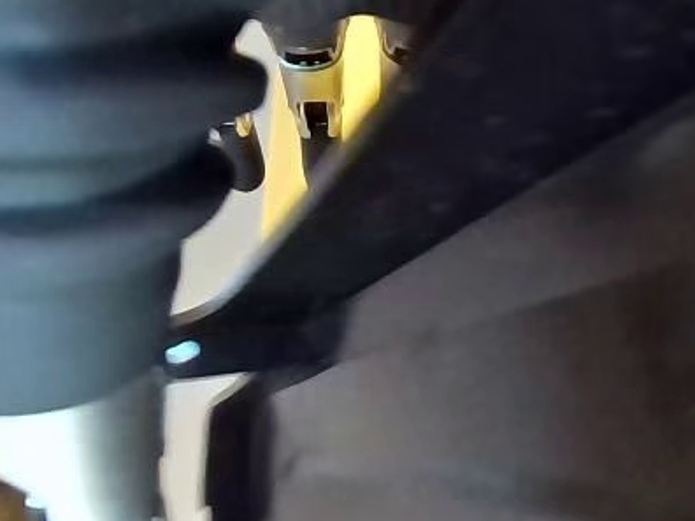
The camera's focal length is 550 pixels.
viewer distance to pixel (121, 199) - 6.4 cm
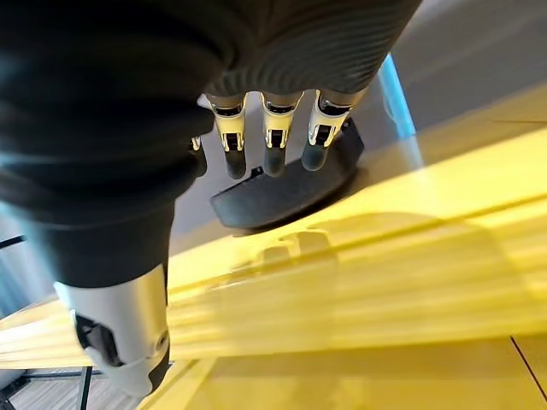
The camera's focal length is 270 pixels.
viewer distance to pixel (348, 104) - 12.7 cm
